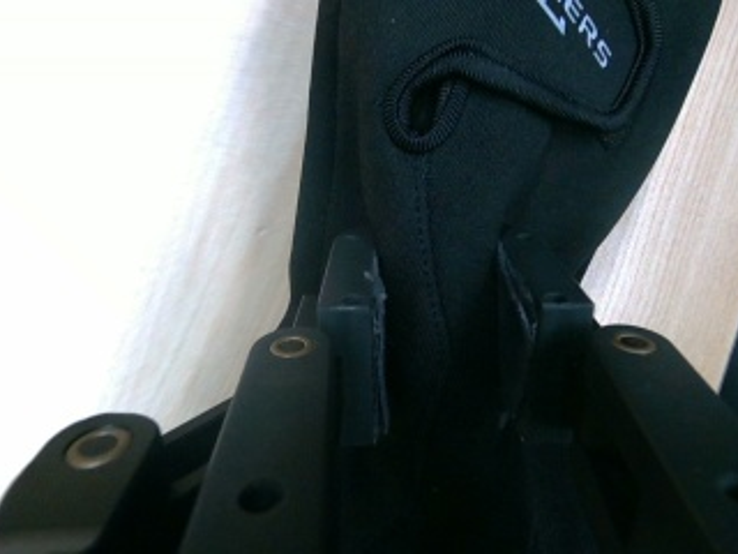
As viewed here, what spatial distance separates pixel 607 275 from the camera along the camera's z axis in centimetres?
16.1

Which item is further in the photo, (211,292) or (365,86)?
(211,292)

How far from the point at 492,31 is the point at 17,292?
0.486 feet

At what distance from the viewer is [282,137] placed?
15.6 centimetres

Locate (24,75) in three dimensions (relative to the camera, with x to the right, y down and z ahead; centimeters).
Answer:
(-10.1, -5.9, 15.3)

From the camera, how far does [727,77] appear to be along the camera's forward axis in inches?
6.49

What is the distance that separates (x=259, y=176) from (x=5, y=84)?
77mm

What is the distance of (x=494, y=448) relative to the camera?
0.10 meters

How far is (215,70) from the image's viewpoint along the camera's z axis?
0.15 m

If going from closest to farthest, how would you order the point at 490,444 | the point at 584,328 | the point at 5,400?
the point at 584,328
the point at 490,444
the point at 5,400

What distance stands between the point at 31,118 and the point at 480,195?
141mm

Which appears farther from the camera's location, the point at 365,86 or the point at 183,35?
the point at 183,35

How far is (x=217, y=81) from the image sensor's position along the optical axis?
15.5 cm

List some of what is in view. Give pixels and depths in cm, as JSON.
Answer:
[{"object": "black cloth", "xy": [455, 208], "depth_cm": 7.9}]

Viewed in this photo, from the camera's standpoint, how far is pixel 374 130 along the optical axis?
7.7cm

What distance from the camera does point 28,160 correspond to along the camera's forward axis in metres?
0.15

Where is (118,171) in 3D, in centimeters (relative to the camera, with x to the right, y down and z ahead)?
(-7.4, -3.1, 15.3)

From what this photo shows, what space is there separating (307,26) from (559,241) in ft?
0.36
